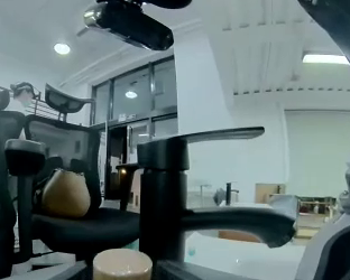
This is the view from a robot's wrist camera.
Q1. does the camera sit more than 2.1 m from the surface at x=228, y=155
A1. yes

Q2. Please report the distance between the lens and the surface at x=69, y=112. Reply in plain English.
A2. Around 1.08 m.

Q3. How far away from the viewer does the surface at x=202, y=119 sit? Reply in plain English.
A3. Roughly 4.32 m from the viewpoint.

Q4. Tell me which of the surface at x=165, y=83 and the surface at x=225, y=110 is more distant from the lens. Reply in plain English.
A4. That's the surface at x=165, y=83.

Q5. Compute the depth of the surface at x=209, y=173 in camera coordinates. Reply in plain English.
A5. I'd say 4.00 m.

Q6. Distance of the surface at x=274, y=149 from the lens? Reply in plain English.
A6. The depth is 3.70 m.

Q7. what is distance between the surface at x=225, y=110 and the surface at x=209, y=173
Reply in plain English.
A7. Best guess: 1.51 m.

